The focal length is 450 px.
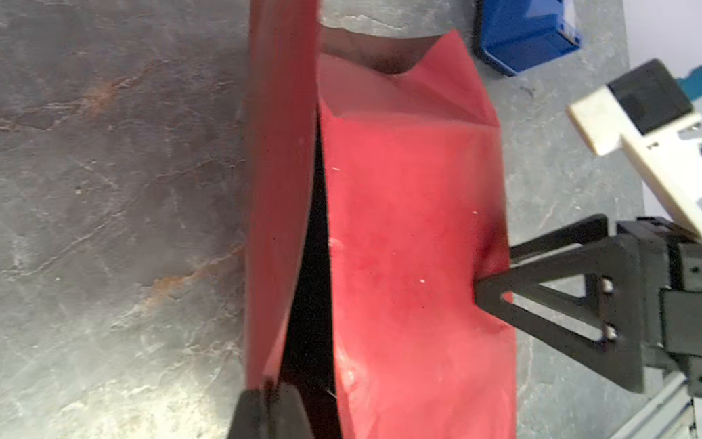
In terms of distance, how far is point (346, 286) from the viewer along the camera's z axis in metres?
0.221

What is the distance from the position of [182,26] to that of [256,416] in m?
0.217

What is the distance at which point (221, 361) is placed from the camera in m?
0.262

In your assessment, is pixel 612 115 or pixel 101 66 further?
pixel 612 115

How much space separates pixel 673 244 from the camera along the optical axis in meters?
0.251

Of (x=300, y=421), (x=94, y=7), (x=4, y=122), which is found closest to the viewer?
(x=300, y=421)

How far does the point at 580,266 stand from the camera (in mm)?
256

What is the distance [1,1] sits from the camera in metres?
0.174

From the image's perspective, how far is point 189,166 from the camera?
0.243 metres

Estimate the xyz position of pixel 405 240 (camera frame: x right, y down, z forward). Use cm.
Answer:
(2.5, 0.8, 24.9)

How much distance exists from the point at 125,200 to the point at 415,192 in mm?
152

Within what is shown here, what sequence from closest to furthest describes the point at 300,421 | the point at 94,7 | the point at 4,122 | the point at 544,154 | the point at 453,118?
the point at 300,421, the point at 4,122, the point at 94,7, the point at 453,118, the point at 544,154

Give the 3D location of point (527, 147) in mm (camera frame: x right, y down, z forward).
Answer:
(168, -70, 493)

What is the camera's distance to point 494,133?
30.1 cm

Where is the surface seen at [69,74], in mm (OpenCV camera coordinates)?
(-138, -66, 197)

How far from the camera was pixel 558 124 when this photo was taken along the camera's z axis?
53.5 cm

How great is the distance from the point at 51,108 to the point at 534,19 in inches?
14.60

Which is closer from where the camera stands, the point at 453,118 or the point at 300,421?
the point at 300,421

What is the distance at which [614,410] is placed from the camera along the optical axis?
1.998 ft

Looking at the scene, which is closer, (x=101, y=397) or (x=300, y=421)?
(x=300, y=421)

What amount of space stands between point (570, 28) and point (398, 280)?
27.9 centimetres

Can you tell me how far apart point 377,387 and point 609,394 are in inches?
18.37

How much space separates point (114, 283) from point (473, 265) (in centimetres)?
19.9
